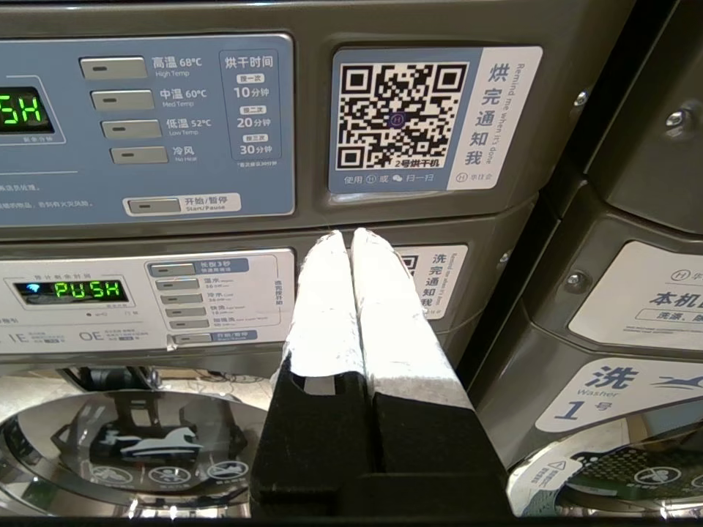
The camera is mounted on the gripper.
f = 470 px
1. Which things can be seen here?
There are laundry machines, control panels with buttons, green digital displays, QR code stickers, shiny round doors and a gripper.
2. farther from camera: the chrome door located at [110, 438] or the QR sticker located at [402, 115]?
The chrome door
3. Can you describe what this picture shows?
A gripper with white-tipped fingers is in front of grey laundry machines with button panels, lit green displays and printed labels.
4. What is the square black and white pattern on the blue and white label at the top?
A QR code
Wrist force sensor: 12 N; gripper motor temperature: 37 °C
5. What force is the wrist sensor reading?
12 N
